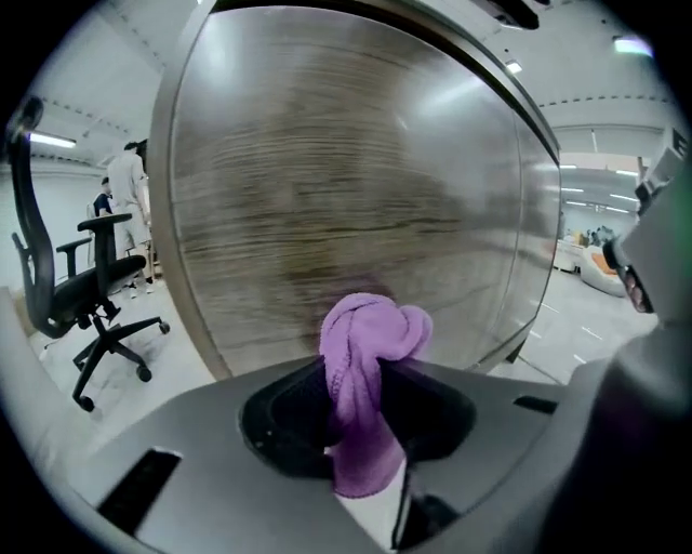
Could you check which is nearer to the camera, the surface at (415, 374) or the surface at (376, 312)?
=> the surface at (415, 374)
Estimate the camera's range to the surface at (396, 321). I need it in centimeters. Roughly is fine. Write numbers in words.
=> ten centimetres
